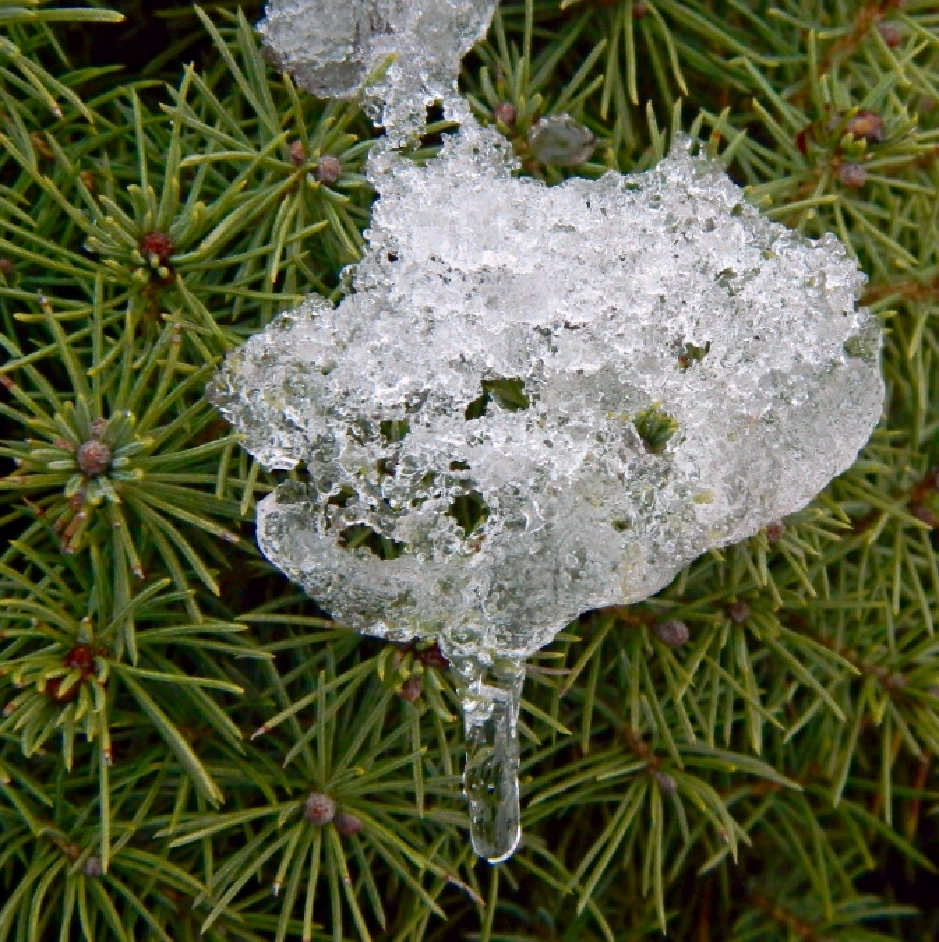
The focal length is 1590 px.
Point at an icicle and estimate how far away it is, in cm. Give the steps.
Location: (493, 757)
Edges: (491, 667), (494, 863)
Apparent size = √((494 − 491)² + (863 − 667)²) = 196 px
Real size ≈ 1.7 cm
Depth = focal length × real size ÷ apparent size = 1590 × 1.7 ÷ 196 = 13.8 cm
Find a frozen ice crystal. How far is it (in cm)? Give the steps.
Location: (547, 406)
Edges: (274, 557), (843, 250)
Apparent size = √((843 − 274)² + (557 − 250)²) = 647 px
Real size ≈ 5.5 cm
Depth = focal length × real size ÷ apparent size = 1590 × 5.5 ÷ 647 = 13.5 cm
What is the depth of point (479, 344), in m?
0.134
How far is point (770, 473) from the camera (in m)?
0.137
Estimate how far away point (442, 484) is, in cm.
13.5
